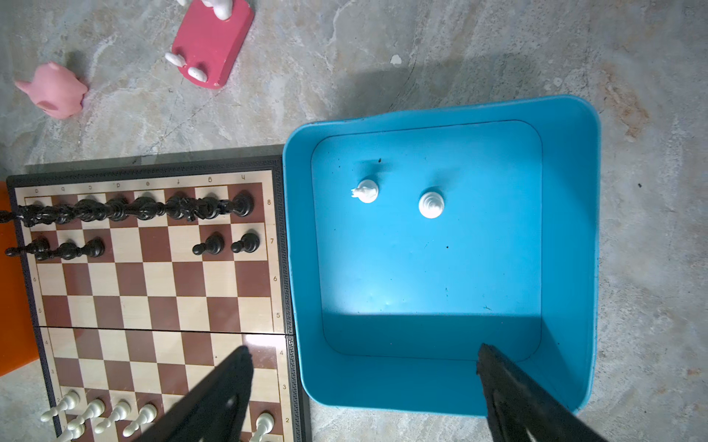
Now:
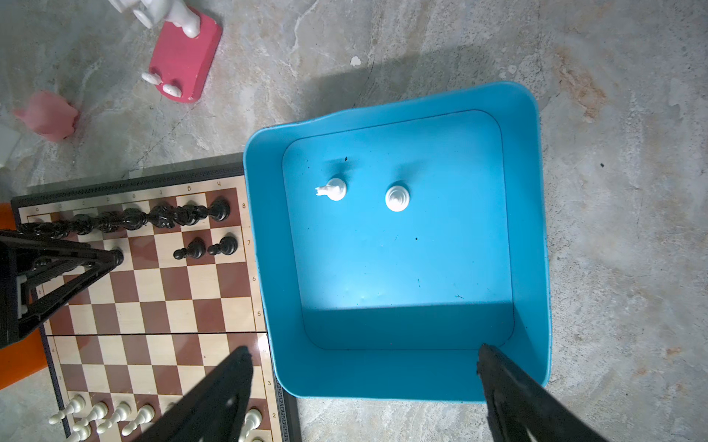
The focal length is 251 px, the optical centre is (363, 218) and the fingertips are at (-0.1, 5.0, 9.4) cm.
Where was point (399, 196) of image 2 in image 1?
[436, 203]
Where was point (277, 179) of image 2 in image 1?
[307, 176]
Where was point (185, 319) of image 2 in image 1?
[197, 317]
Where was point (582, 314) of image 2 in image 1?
[607, 331]
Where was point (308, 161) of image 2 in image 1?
[339, 160]
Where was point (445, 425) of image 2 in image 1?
[462, 435]
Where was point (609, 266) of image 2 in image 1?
[639, 286]
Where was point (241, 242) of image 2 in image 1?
[264, 240]
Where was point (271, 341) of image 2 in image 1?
[297, 343]
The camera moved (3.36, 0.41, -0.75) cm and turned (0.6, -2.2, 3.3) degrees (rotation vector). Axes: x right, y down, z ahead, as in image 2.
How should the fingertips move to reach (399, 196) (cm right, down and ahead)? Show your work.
In image 1: (436, 203)
Lens distortion: small
With the camera's turn undone = (436, 203) rotated by (-0.6, 2.2, -3.3) degrees = (446, 201)
Shift in x = 446 − 399 = 47 px
Pixels from centre = 446 − 363 = 83 px
Depth = (focal length × move right − pixels from centre × move ahead) / shift = (251 × 3.36 − 83 × (-0.75)) / 47 = (843.36 − (-62.25)) / 47 = 905.61 / 47 = 19.3 cm
Right of the camera ≈ 2.8 cm
Down from the camera ≈ -1.5 cm
From the fingertips = (right, down, depth) − fingertips = (2.8, -1.5, 19.3) − (-0.1, 5.0, 9.4) = (2.9, -6.5, 9.9) cm
Between the fingers? no
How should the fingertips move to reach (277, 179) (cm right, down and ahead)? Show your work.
In image 1: (307, 176)
Lens distortion: small
With the camera's turn undone = (307, 176) rotated by (-0.6, 2.2, -3.3) degrees = (315, 182)
Shift in x = 315 − 277 = 38 px
Pixels from centre = 315 − 363 = -48 px
Depth = (focal length × move right − pixels from centre × move ahead) / shift = (251 × 3.36 − (-48) × (-0.75)) / 38 = (843.36 − 36) / 38 = 807.36 / 38 = 21.2 cm
Right of the camera ≈ -7.4 cm
Down from the camera ≈ -3.1 cm
From the fingertips = (right, down, depth) − fingertips = (-7.4, -3.1, 21.2) − (-0.1, 5.0, 9.4) = (-7.3, -8.1, 11.8) cm
Between the fingers? no
